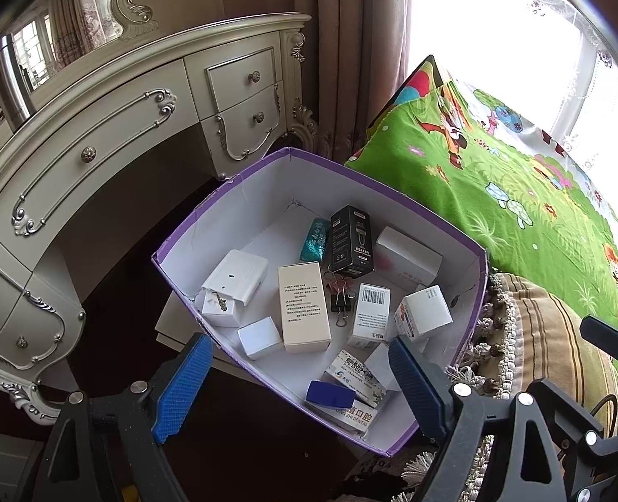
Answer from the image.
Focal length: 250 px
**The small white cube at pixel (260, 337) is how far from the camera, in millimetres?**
262 mm

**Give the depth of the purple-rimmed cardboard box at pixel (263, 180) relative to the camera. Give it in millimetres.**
343 mm

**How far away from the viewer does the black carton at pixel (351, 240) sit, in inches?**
11.9 in

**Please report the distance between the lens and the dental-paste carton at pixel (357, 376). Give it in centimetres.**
25.4 cm

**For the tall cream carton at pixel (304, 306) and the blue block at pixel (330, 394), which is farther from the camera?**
the tall cream carton

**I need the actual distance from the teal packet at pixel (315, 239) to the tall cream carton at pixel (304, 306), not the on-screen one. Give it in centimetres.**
11.2 cm

